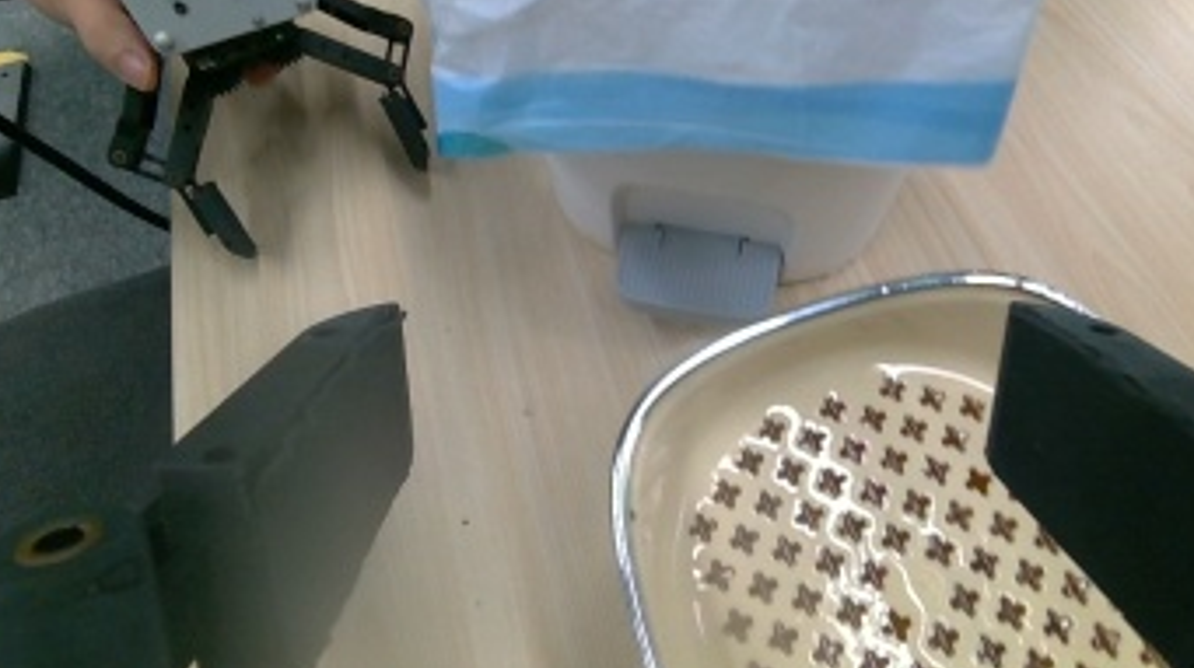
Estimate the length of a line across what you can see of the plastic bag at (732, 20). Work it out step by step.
Real size ≈ 13.6 cm
Endpoints: (432, 20), (1034, 20)
Size in pixels = 1034 - 432 = 602 px
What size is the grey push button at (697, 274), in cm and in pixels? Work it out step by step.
Real size ≈ 6.5 cm
Endpoints: (622, 263), (774, 286)
Size in pixels = √((774 - 622)² + (286 - 263)²) = 154 px
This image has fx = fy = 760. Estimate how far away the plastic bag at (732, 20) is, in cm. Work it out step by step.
Distance = focal length × real size / size in pixels = 760 × 13.6 / 602 = 17.2 cm
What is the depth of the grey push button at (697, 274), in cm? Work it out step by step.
Distance = focal length × real size / size in pixels = 760 × 6.5 / 154 = 32.1 cm
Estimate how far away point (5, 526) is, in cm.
37.9
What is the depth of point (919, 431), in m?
0.21
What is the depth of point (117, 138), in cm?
32.5
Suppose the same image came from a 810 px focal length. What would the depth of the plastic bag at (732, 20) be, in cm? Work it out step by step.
Distance = focal length × real size / size in pixels = 810 × 13.6 / 602 = 18.3 cm
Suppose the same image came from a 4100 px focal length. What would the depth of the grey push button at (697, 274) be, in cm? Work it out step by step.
Distance = focal length × real size / size in pixels = 4100 × 6.5 / 154 = 173.1 cm
